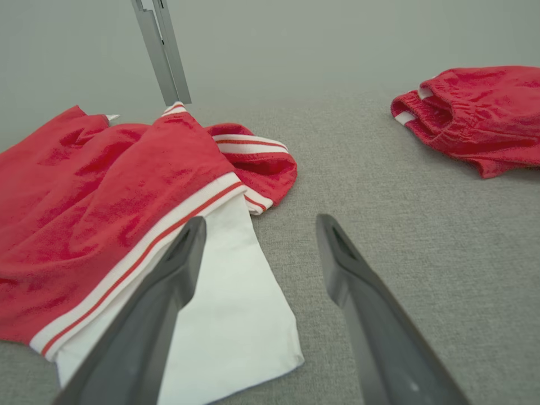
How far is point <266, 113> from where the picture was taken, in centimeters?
It's roughly 35 cm from the lens.
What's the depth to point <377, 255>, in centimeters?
About 19 cm.
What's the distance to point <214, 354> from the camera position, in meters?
About 0.15 m from the camera.
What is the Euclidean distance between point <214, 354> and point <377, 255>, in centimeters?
It's about 12 cm.
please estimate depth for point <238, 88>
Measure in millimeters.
699 mm from the camera.
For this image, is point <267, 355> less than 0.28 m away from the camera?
Yes
